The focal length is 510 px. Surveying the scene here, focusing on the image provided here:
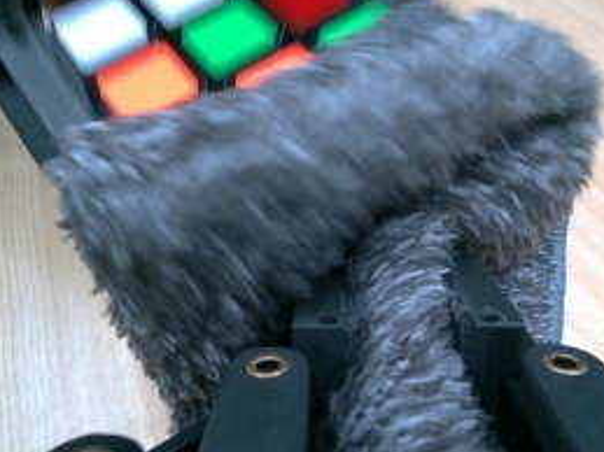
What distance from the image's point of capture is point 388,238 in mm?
92

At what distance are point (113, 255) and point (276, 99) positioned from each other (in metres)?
0.039

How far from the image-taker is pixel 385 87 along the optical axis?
94 millimetres

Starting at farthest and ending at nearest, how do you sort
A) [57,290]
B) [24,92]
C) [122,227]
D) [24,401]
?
[57,290] > [24,401] > [24,92] > [122,227]

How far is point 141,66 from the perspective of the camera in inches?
6.21

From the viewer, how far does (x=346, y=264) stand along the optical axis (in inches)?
3.70

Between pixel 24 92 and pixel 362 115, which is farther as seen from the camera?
pixel 24 92

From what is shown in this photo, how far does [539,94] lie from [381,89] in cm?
3.4

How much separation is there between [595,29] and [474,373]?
0.465 meters

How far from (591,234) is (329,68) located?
8.78 inches

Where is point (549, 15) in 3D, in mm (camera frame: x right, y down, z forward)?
(221, -189, 443)

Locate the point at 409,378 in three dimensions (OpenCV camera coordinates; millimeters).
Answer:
(16, 23, 75)

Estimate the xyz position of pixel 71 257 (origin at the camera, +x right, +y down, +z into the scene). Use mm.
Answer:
(-104, 14, 237)

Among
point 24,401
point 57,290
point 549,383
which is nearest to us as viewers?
point 549,383

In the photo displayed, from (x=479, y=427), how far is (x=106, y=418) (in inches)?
6.22

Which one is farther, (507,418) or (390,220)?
(390,220)

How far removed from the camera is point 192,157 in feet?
0.289

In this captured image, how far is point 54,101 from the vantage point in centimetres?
15.2

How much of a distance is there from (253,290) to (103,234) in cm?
2.6

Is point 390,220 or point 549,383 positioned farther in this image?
point 390,220

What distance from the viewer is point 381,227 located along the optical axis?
9.4cm

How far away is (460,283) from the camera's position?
8.5 centimetres

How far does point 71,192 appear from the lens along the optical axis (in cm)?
8.7
